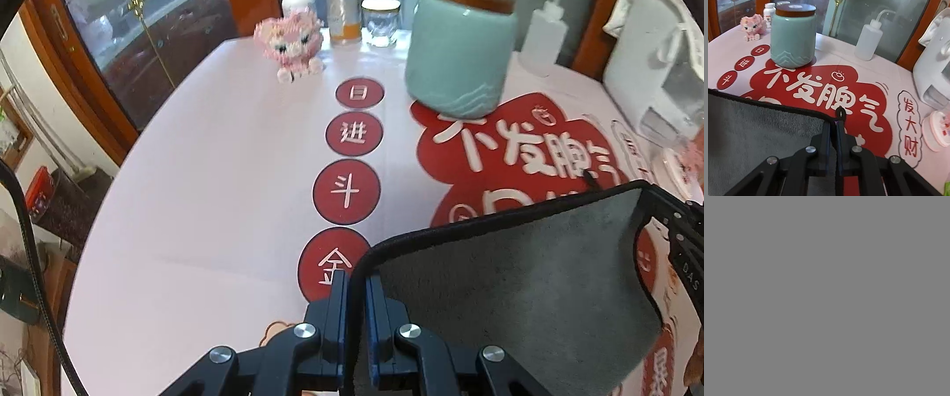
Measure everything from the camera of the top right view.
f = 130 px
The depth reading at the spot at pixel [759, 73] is 25.4 centimetres.
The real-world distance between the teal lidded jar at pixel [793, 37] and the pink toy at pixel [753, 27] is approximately 22.0 centimetres.
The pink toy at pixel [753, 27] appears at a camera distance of 30.1 centimetres.
